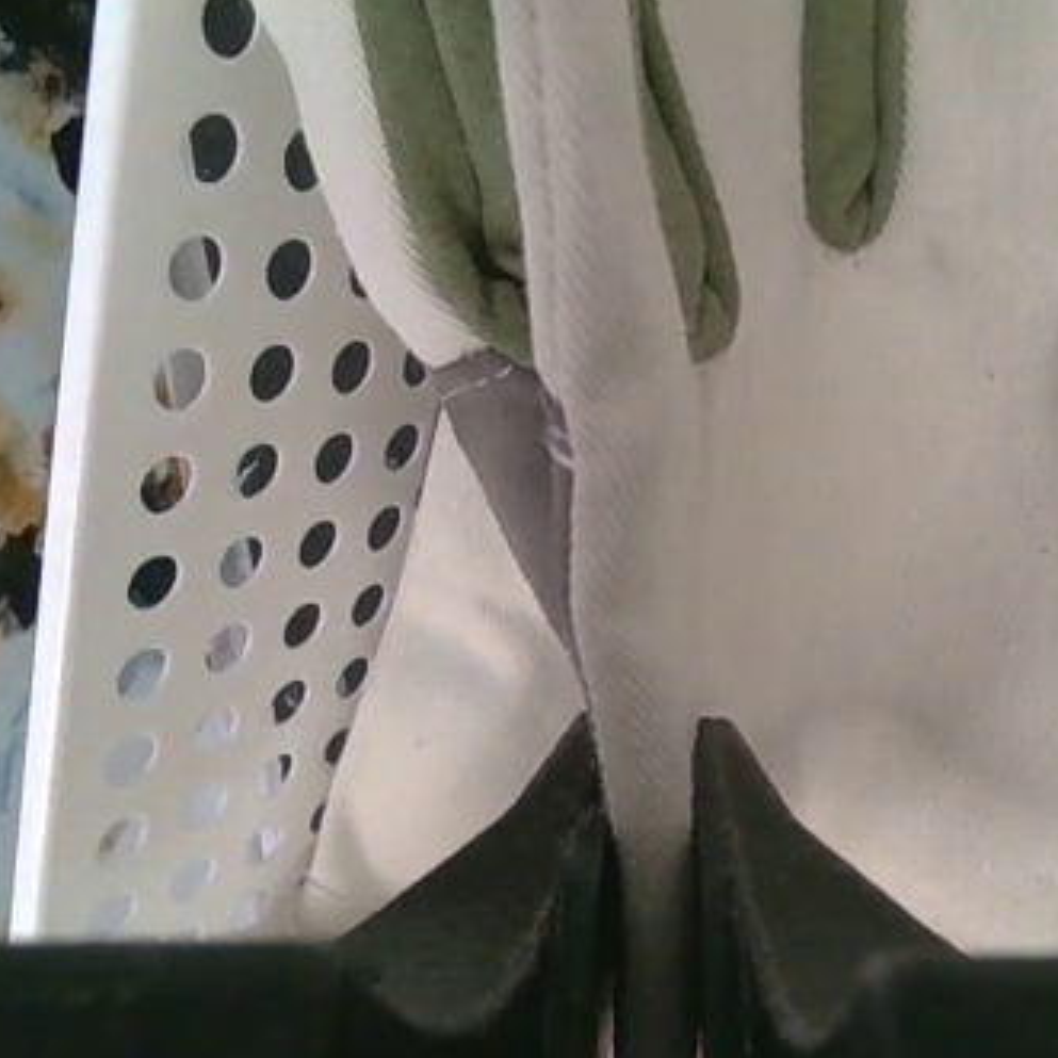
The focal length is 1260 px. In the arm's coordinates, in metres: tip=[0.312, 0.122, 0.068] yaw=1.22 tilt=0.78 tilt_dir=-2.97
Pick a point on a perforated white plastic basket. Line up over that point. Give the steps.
Perforated white plastic basket: at (209, 548)
Where the gripper would land: (755, 681)
Error right in the picture ≈ -0.070 m
Error up in the picture ≈ 0.019 m
Picture right, in the arm's axes = (cos(yaw), sin(yaw)) = (cos(1.22), sin(1.22)) = (0.344, 0.939)
Picture up, in the arm's axes = (-sin(yaw), cos(yaw)) = (-0.939, 0.344)
Move = error right × picture right + error up × picture up = -0.070 × (0.344, 0.939) + 0.019 × (-0.939, 0.344) = (-0.042, -0.059) m
New position = tip + move = (0.312, 0.122) + (-0.042, -0.059) = (0.270, 0.063) m
Length of the move = √((-0.042)² + (-0.059)²) = 0.072 m
Lined up already (within 0.02 m)? 0.072 ≥ 0.02, so no
